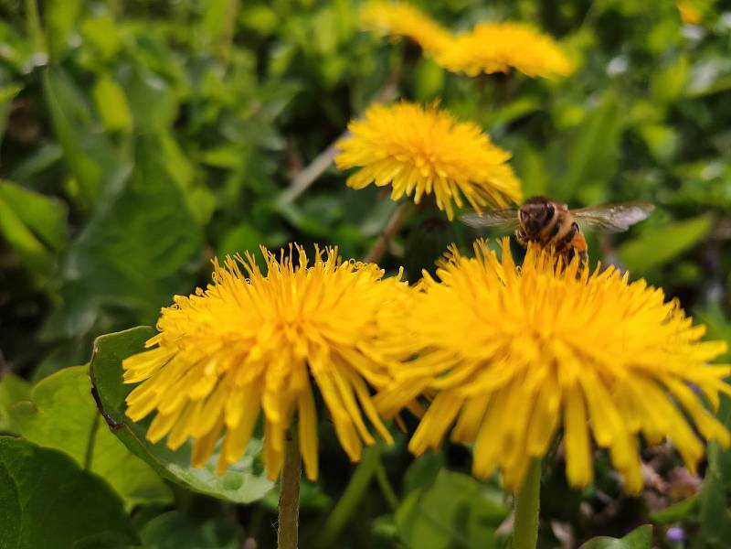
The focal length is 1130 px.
What's the physical length of the honeybee at (562,222) (cm)?
Answer: 2.2 centimetres.
What's the distance from my viewpoint to the honeybee at (562,222) (cm)?
Answer: 13.5 centimetres.
